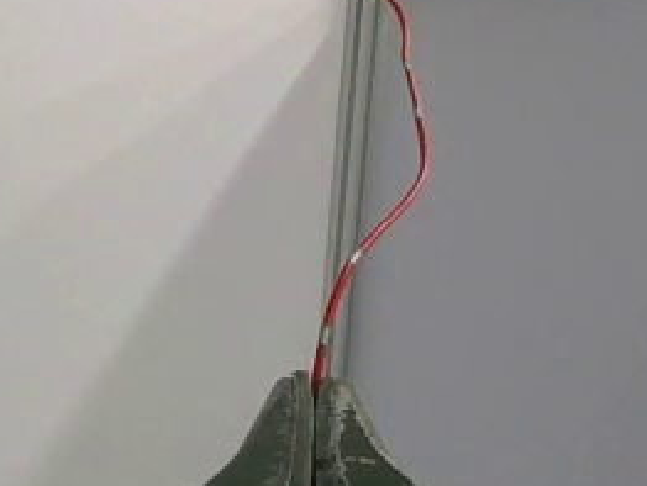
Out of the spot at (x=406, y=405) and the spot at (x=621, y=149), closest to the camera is the spot at (x=621, y=149).
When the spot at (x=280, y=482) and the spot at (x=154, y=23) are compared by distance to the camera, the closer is the spot at (x=280, y=482).
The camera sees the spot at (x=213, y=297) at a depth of 101.0 centimeters.
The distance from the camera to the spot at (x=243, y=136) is 102.2 centimeters.
